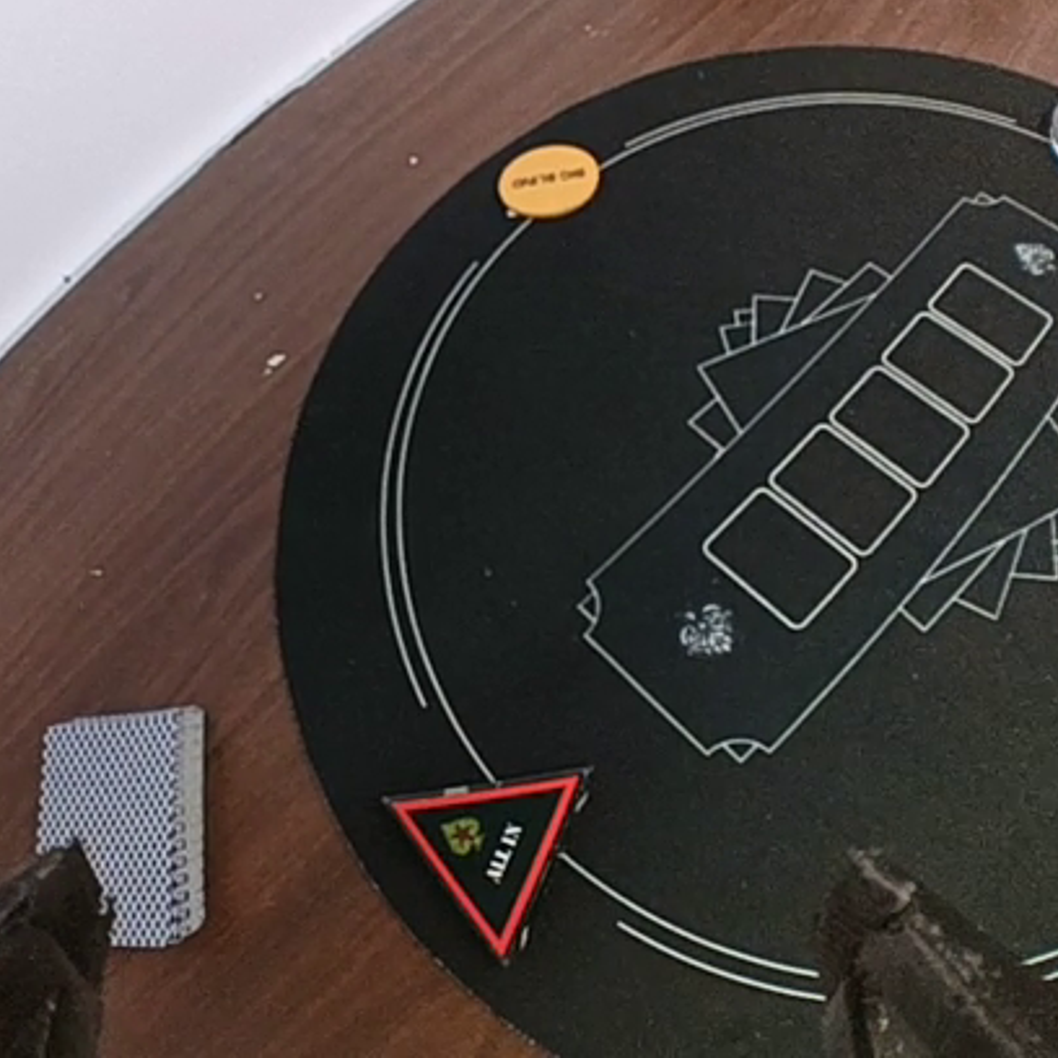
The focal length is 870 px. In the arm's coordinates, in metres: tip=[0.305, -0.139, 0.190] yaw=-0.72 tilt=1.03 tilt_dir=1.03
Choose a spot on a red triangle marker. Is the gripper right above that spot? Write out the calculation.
Red triangle marker: at (488, 838)
Going straight down, the gripper lands at: (624, 945)
Offset right in the picture ≈ -0.039 m
Offset up in the picture ≈ 0.036 m
Picture right, in the arm's axes = (cos(yaw), sin(yaw)) = (cos(-0.72), sin(-0.72)) = (0.752, -0.659)
Picture up, in the arm's axes = (-sin(yaw), cos(yaw)) = (0.659, 0.752)
Move = offset right × picture right + offset up × picture up = -0.039 × (0.752, -0.659) + 0.036 × (0.659, 0.752) = (-0.006, 0.053) m
Goal = tip + move = (0.305, -0.139) + (-0.006, 0.053) = (0.299, -0.086) m
Distance to move = √((-0.006)² + 0.053²) = 0.053 m
Lined up (within 0.02 m)? 0.053 ≥ 0.02, so no
